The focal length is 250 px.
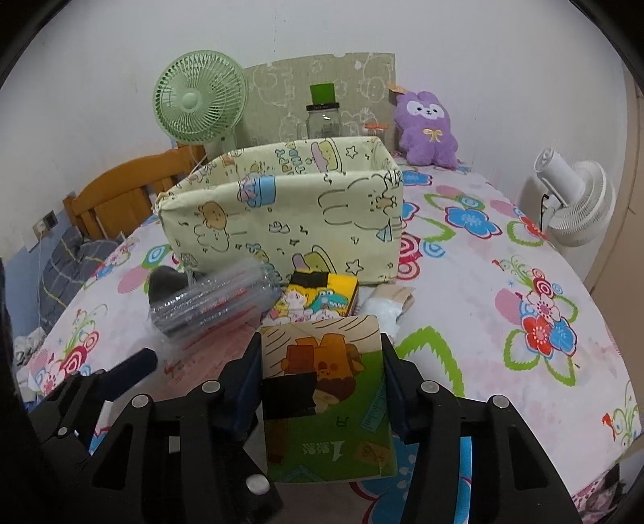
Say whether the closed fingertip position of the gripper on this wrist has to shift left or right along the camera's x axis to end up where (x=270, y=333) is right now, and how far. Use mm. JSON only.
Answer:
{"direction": "left", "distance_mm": 23}

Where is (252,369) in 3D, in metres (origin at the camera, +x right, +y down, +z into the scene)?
(-0.026, 0.035, 0.087)

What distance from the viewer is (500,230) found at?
0.251 metres

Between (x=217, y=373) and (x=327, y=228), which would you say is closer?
(x=217, y=373)

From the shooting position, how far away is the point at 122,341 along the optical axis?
18.0 cm

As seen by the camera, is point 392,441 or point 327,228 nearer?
point 392,441

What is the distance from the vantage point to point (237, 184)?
151mm

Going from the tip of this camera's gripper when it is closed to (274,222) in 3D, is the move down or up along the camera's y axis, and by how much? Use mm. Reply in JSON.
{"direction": "up", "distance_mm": 74}

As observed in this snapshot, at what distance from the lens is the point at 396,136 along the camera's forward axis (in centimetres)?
55.3

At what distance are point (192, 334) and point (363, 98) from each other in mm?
631

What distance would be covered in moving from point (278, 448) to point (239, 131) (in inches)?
28.42

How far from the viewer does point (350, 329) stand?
100mm

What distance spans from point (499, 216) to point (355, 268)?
0.847 ft

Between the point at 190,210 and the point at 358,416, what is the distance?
6.74 inches

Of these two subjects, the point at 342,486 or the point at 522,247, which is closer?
the point at 342,486

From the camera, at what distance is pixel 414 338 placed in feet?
0.522

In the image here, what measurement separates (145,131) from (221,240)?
769mm

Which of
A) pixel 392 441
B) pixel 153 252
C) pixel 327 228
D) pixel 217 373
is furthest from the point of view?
pixel 153 252

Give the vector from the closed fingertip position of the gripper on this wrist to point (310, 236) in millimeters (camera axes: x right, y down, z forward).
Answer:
(-8, -65, 45)

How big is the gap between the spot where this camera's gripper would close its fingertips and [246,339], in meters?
0.064

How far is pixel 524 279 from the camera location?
0.183 metres

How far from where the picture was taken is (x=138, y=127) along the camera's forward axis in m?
0.546

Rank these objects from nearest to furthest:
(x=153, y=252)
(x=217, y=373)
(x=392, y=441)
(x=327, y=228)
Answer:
(x=392, y=441)
(x=217, y=373)
(x=327, y=228)
(x=153, y=252)

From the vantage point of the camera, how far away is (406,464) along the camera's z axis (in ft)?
0.319

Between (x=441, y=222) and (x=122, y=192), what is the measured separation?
101.8 cm

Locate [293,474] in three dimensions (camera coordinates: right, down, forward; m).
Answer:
(-0.010, 0.075, 0.072)

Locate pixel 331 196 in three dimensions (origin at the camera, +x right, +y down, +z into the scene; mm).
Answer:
(7, -50, 151)
